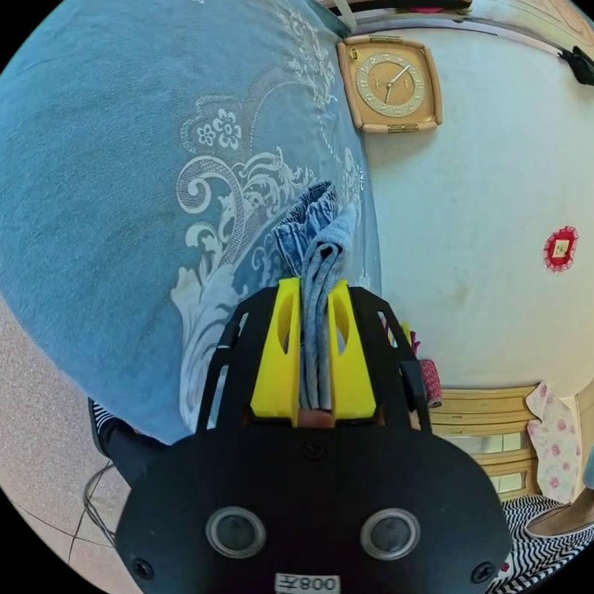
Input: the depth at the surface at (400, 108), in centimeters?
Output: ~66.3 centimetres.
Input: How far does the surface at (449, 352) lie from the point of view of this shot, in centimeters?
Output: ~163.4 centimetres.
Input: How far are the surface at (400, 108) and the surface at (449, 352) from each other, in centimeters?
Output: ~193.9 centimetres.
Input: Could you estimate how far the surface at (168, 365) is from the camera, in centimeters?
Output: ~16.2 centimetres.
